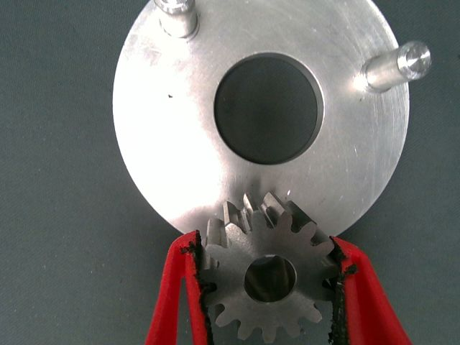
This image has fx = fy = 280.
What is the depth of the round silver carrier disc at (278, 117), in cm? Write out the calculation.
Physical size ≈ 13.2 cm
Edge pixels: (114, 117), (407, 117)
Size in pixels = 407 − 114 = 293 px
Depth = focal length × physical size / size in pixels = 280 × 13.2 / 293 = 12.6 cm
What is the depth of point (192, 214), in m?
0.126
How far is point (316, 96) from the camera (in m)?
0.130
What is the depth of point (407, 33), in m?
0.134
